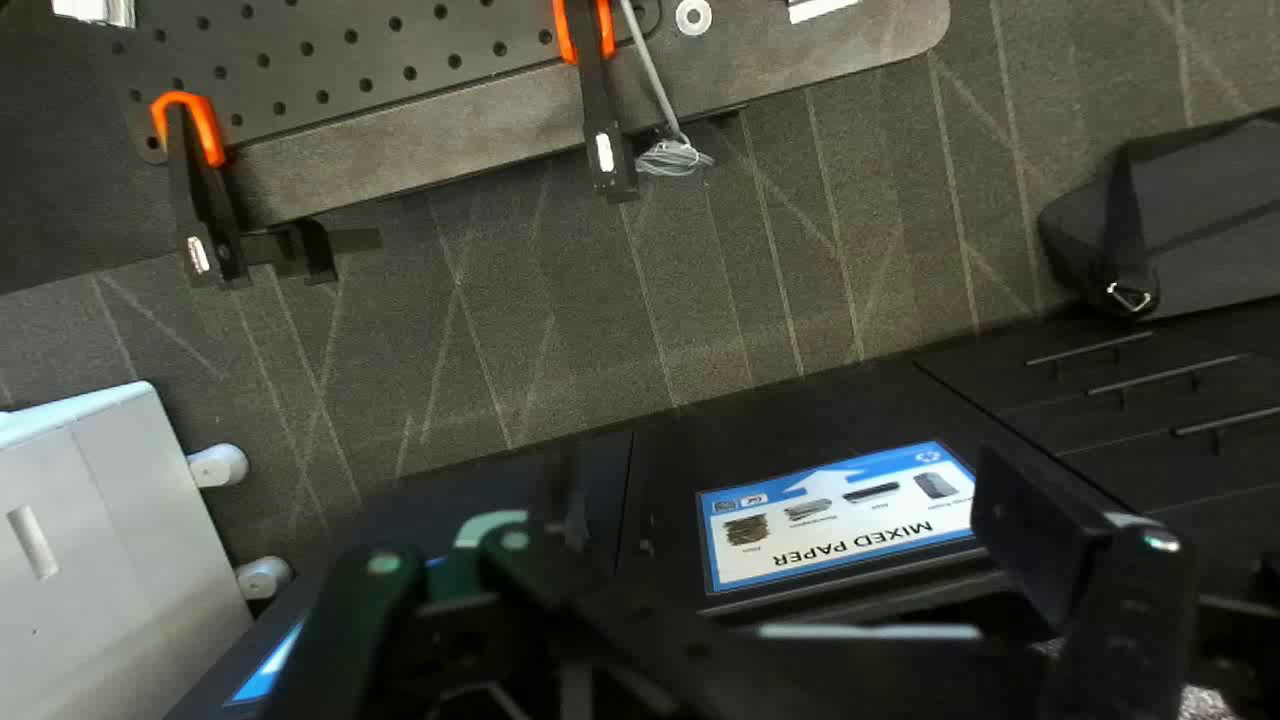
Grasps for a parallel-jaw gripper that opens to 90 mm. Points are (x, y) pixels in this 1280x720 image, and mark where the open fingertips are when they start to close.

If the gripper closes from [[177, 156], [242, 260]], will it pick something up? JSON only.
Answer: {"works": false, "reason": "too_narrow"}

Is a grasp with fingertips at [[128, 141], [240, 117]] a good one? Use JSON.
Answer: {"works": false, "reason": "slips"}

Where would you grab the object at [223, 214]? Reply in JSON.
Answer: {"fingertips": [[153, 190], [267, 228]]}

